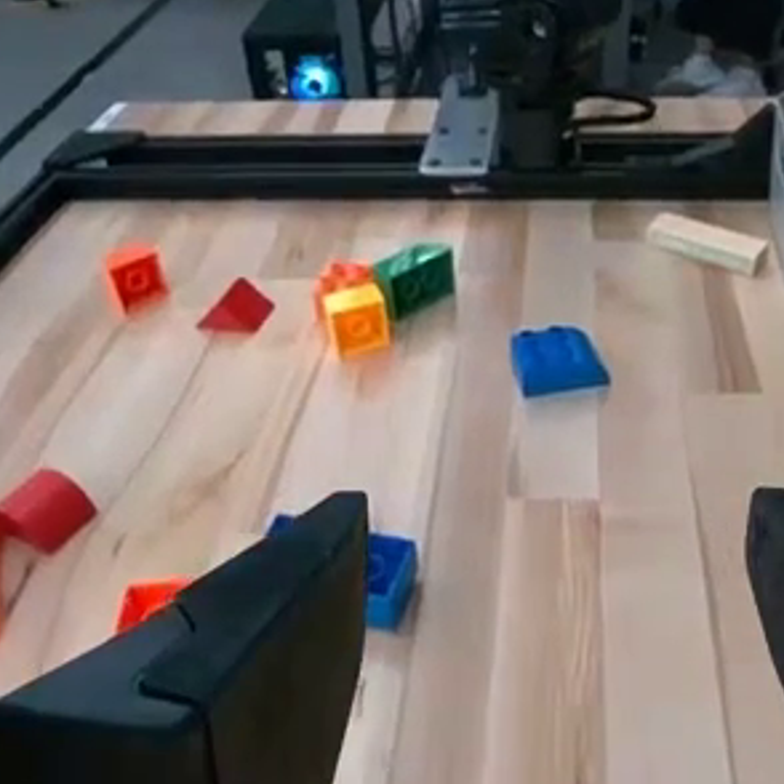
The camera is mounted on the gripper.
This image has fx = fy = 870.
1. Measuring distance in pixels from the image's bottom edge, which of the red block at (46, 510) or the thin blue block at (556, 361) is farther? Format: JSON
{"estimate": "the thin blue block"}
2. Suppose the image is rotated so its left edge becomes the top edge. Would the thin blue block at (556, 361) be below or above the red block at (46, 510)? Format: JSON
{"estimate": "below"}
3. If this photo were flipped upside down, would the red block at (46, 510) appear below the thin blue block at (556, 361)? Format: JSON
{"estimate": "no"}
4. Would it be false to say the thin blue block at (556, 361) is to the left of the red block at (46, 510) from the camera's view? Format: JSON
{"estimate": "yes"}
